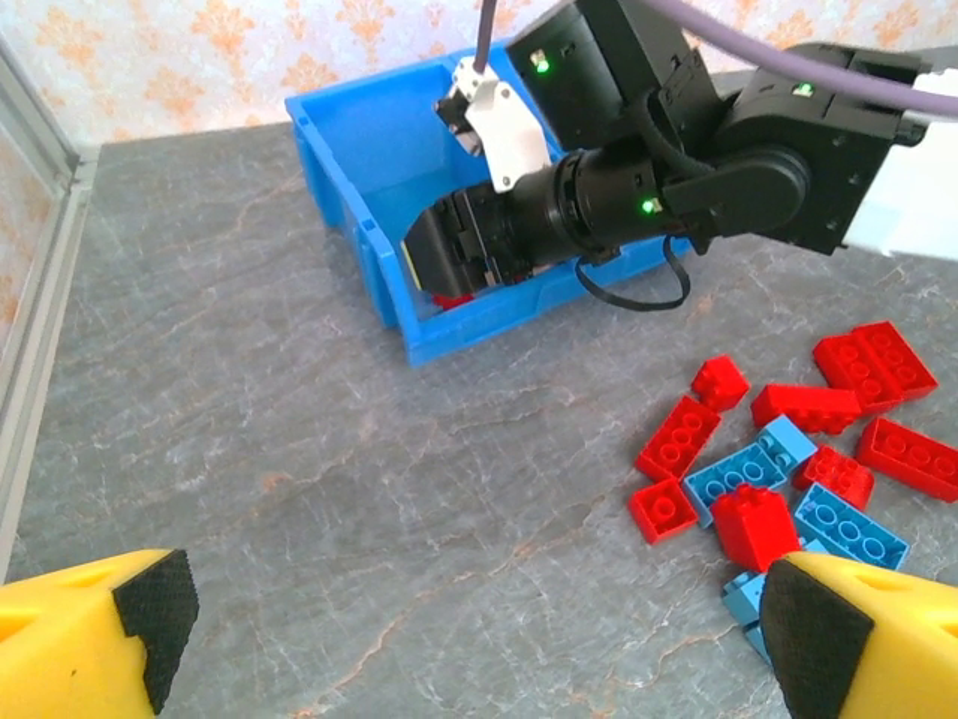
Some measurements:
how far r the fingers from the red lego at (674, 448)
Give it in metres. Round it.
About 0.35 metres
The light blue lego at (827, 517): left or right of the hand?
Right
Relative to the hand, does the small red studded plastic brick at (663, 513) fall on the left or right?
Right
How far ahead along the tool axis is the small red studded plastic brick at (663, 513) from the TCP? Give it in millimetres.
About 239 millimetres
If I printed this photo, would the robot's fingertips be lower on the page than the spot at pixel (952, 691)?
No
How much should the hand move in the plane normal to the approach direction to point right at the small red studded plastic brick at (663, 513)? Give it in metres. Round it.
0.12 metres right / 0.19 metres down
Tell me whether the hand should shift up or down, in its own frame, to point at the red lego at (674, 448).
Down
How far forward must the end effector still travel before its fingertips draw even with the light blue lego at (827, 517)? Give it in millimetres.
About 238 millimetres
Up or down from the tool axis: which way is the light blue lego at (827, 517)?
Down
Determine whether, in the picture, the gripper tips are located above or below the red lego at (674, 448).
Below
